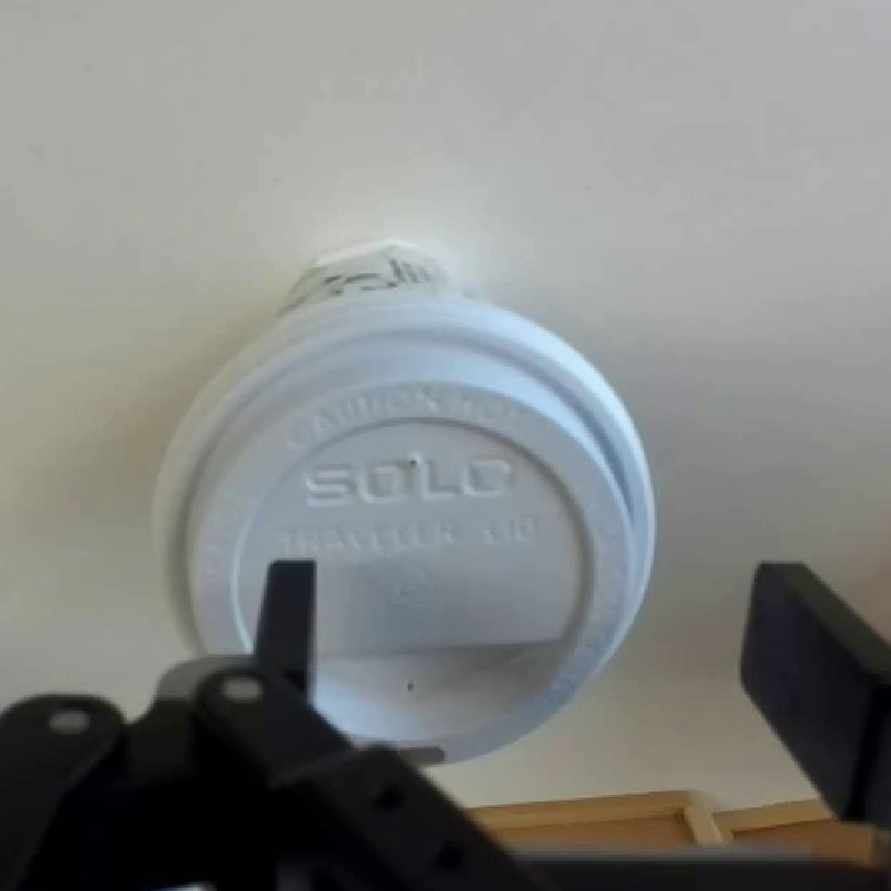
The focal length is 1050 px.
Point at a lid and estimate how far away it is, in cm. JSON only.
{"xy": [404, 449], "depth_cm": 16.9}
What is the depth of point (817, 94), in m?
0.276
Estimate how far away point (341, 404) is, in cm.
16.5
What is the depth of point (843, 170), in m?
0.285
